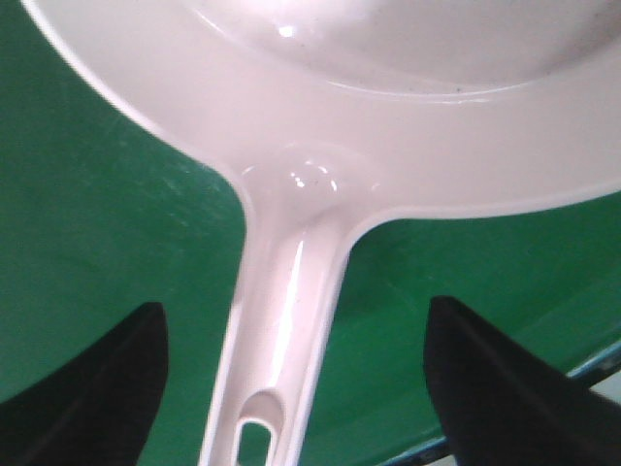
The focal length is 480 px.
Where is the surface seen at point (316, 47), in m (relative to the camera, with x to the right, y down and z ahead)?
(0.007, -0.059, 0.172)

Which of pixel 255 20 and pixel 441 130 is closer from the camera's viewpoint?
pixel 441 130

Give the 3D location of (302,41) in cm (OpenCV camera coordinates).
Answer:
(0.2, -6.1, 17.2)

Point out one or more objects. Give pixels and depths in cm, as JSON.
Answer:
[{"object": "handle", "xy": [282, 320], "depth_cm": 14.0}]

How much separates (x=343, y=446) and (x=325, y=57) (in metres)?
0.215

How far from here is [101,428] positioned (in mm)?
85

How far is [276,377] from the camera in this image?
0.146 m

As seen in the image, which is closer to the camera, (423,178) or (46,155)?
(423,178)

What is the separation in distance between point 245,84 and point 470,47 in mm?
76

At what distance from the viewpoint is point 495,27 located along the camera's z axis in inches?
6.16

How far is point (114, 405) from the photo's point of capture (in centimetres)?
9.0

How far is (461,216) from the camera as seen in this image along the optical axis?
11.5cm

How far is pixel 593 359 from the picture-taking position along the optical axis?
20.2 centimetres

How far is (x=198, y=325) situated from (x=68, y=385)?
179 mm

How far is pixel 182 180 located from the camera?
8.51 inches

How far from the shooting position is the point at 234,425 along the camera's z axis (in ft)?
0.498

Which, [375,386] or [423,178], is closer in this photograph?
[423,178]

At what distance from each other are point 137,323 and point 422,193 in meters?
0.075
